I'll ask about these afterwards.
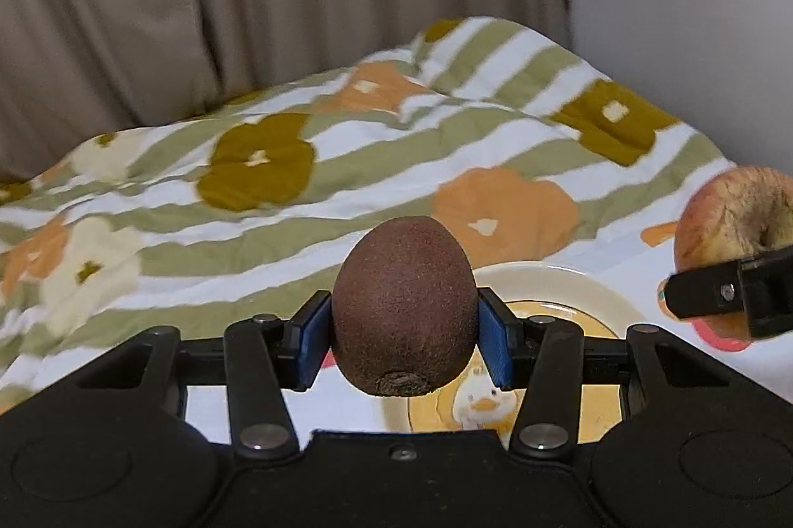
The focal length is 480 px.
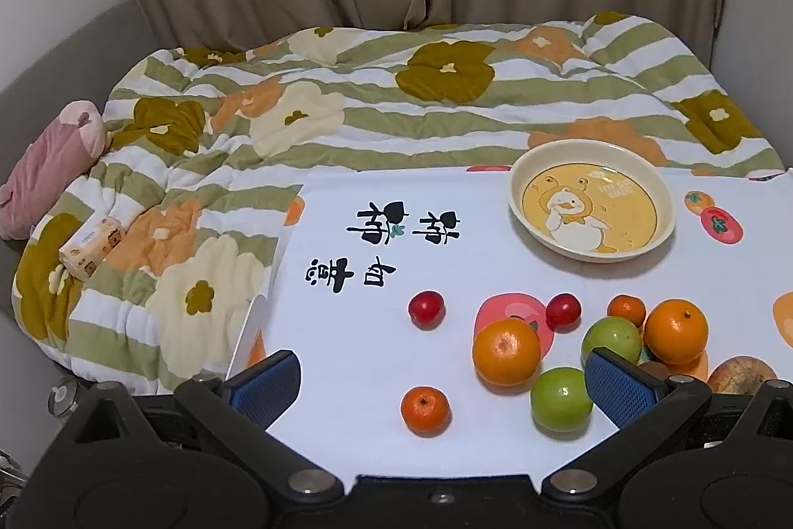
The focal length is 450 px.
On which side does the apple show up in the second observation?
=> right
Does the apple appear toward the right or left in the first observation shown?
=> right
